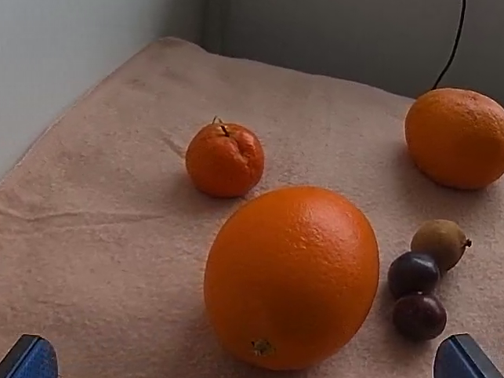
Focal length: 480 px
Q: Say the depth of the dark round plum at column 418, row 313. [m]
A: approx. 0.189 m
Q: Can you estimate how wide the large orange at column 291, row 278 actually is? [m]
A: approx. 0.062 m
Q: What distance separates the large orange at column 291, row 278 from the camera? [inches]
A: approx. 6.0 in
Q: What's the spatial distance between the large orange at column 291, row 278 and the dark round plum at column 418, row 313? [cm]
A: approx. 7.1 cm
